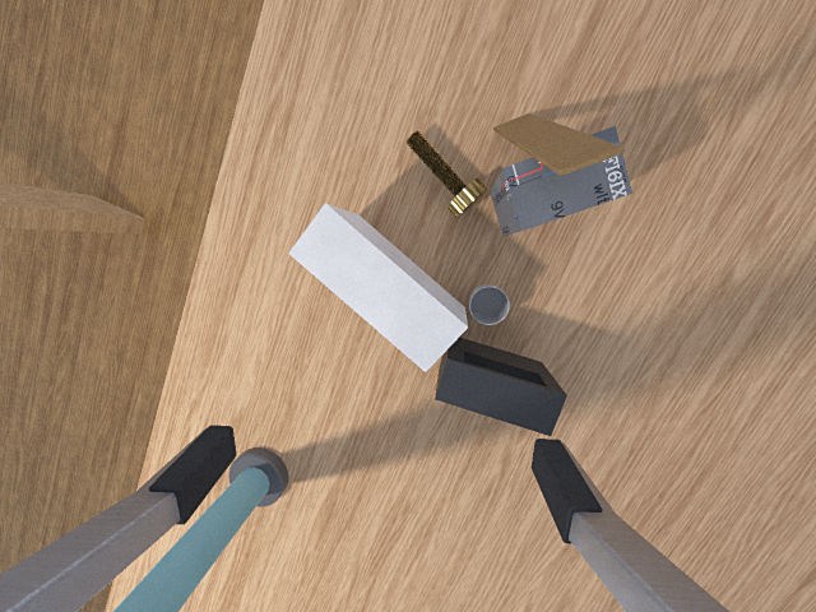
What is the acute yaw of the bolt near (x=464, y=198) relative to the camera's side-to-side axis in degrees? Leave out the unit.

47

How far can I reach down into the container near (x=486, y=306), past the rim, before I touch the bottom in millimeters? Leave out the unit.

40

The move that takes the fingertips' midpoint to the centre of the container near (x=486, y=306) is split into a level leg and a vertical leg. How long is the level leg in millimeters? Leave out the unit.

64

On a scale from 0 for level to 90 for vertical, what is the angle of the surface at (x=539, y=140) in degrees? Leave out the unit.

62

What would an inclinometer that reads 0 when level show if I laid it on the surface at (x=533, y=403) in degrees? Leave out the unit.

0

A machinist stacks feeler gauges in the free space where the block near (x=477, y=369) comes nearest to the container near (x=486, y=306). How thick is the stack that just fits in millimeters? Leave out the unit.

35

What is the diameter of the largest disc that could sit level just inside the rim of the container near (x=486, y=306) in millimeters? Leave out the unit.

43

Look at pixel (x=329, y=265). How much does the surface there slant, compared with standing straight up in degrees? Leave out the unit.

90

